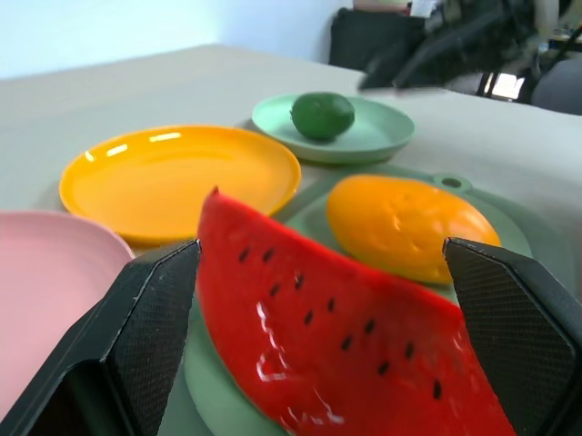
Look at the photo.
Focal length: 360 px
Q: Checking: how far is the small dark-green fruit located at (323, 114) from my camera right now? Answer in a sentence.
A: From where the picture was taken, the small dark-green fruit located at (323, 114) is about 38.2 cm away.
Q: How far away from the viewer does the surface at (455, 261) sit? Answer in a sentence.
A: Seen from the camera, the surface at (455, 261) lies at a depth of 9.7 cm.
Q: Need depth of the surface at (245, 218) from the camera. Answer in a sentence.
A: Looking through the camera, the surface at (245, 218) is about 15.6 cm away.
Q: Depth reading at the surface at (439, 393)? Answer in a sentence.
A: The surface at (439, 393) appears at a camera distance of 10.2 cm.
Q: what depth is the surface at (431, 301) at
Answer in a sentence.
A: From where the picture was taken, the surface at (431, 301) is about 11.2 cm away.
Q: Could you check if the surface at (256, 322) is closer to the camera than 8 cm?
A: no
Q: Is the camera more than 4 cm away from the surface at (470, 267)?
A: yes
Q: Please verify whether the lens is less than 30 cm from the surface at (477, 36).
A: yes
